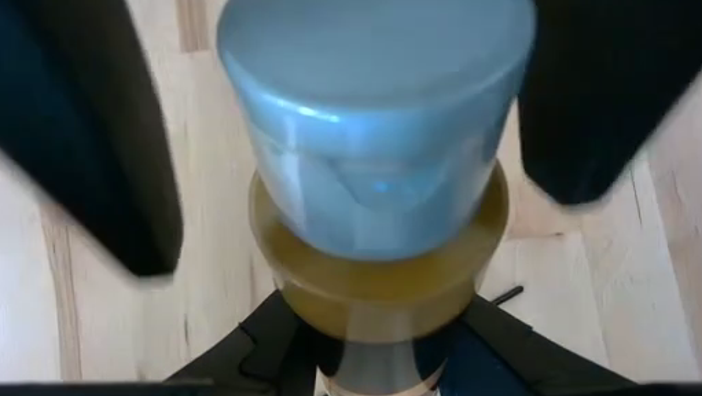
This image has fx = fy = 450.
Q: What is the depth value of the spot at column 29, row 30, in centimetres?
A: approximately 3.1 cm
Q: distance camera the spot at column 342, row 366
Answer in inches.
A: approximately 3.1 in
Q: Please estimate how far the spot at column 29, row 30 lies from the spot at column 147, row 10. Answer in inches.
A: approximately 11.4 in
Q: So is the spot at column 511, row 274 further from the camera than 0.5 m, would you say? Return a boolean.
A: false
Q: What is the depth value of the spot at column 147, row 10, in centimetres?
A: approximately 27.8 cm
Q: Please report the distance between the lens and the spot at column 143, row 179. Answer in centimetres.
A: approximately 4.4 cm
